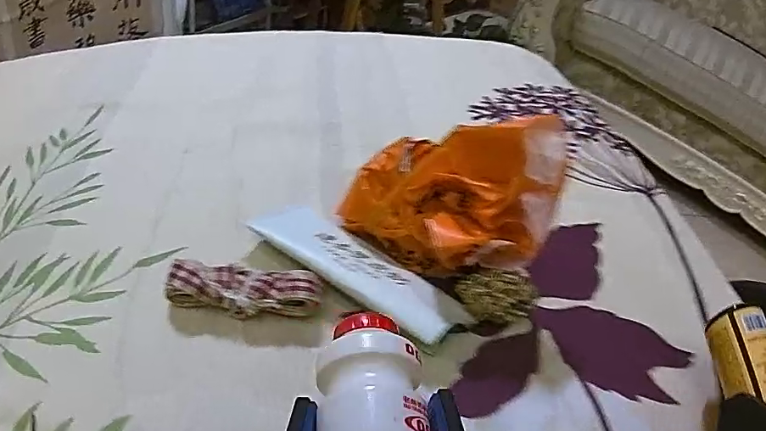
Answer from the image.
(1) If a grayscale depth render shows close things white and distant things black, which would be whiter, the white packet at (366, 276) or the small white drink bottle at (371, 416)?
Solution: The small white drink bottle
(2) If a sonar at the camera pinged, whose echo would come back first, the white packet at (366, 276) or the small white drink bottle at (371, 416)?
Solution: The small white drink bottle
